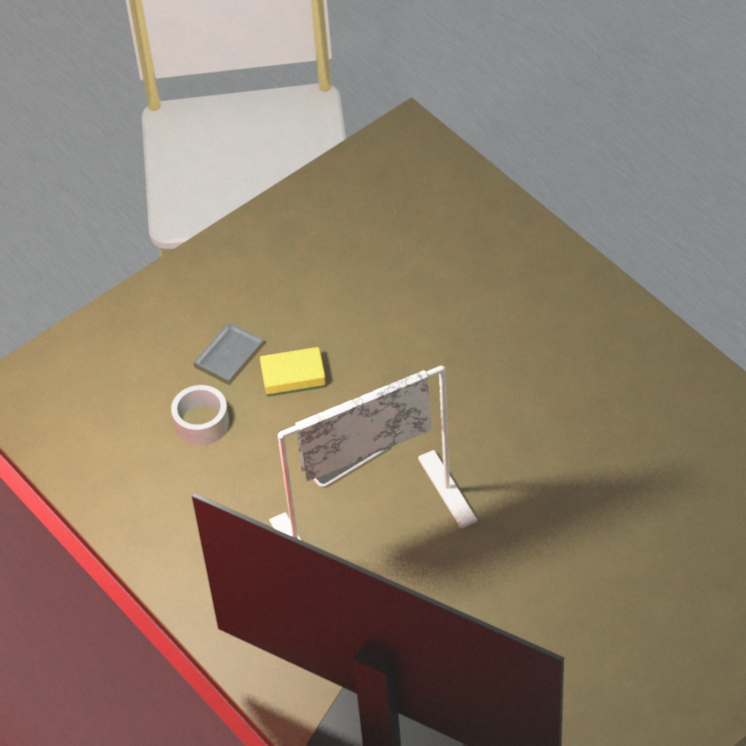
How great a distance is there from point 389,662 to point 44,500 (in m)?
0.846

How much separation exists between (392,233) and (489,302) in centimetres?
24.4

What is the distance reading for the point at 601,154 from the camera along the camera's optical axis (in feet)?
18.252

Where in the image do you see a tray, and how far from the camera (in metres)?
[228, 353], 4.094 metres

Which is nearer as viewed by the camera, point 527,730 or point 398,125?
point 527,730

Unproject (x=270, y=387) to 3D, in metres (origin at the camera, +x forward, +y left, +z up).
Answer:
(4.015, 0.179, -0.025)

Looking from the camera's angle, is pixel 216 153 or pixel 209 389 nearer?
pixel 209 389

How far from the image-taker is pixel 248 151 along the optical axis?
4998 millimetres

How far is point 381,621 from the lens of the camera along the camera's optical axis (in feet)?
10.838

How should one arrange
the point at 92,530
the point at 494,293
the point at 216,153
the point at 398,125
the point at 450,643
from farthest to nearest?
the point at 216,153
the point at 398,125
the point at 494,293
the point at 92,530
the point at 450,643

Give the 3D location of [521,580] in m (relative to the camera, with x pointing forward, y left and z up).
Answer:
(3.777, -0.244, -0.341)

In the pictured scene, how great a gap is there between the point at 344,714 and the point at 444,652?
1.347 ft

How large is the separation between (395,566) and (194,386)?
49.4 cm

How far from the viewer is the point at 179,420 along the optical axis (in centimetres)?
395.3

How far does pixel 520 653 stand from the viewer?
316.4 centimetres

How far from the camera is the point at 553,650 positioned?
3.695 m

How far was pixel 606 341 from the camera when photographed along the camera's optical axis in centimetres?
407.2

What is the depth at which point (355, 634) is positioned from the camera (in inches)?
132.97
